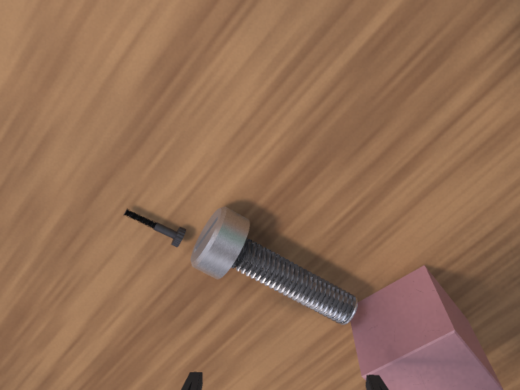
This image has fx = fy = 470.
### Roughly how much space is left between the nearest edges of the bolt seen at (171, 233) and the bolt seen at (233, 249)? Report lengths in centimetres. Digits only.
0.5

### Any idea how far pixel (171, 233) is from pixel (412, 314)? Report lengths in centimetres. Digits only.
8.8

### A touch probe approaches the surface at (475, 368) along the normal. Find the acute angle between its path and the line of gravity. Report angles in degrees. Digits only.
0

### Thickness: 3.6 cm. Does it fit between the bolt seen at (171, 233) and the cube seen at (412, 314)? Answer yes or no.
yes

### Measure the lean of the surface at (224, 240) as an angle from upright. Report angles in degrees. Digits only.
52

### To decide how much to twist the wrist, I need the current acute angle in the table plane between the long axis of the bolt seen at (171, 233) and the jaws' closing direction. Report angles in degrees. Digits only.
28

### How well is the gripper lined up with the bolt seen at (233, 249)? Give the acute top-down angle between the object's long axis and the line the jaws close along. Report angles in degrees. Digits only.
31

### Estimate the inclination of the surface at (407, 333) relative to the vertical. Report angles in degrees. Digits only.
0

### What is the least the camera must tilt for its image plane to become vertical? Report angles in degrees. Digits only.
62

